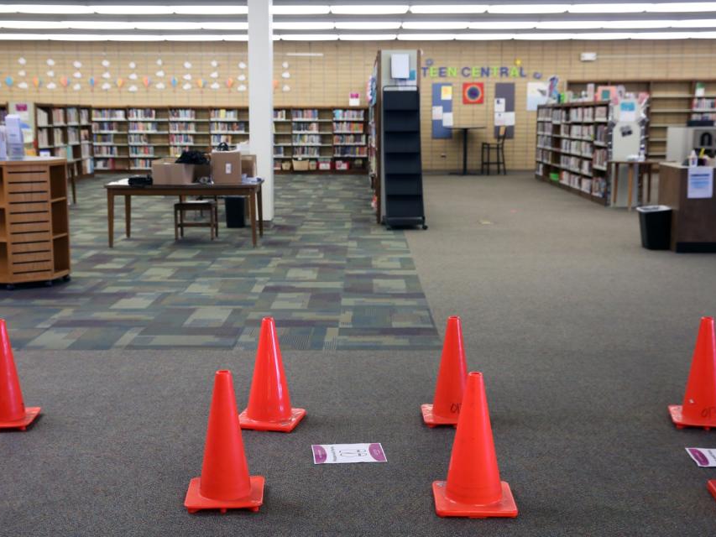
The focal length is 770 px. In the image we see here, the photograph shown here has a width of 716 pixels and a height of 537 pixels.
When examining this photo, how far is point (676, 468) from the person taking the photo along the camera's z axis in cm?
285

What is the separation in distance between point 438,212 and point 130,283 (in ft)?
19.2

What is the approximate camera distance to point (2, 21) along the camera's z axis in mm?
15285

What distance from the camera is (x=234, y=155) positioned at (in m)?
8.02

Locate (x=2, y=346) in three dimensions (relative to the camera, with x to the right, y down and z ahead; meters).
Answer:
(-1.49, 0.33, 3.22)

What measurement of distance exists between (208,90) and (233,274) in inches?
554

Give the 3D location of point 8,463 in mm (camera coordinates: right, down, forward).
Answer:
(-1320, 738, 2903)

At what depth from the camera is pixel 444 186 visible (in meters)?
15.6

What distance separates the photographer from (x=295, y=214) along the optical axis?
1103 cm

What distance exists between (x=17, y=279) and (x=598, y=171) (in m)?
9.57

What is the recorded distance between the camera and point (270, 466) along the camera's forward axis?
288cm

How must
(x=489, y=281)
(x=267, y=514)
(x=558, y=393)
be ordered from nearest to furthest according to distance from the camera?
(x=267, y=514)
(x=558, y=393)
(x=489, y=281)

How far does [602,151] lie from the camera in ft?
39.6

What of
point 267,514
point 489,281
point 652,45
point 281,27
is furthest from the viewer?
point 652,45

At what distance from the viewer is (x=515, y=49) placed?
1921 centimetres

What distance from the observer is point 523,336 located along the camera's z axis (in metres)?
4.62

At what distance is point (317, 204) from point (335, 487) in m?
9.88

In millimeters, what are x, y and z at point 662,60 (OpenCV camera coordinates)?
(7675, -5233, 19235)

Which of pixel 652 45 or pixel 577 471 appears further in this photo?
pixel 652 45

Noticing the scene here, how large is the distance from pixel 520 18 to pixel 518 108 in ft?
15.4

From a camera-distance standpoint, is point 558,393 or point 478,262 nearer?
point 558,393

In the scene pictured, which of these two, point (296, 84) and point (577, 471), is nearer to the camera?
point (577, 471)

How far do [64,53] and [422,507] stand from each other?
19.4 m
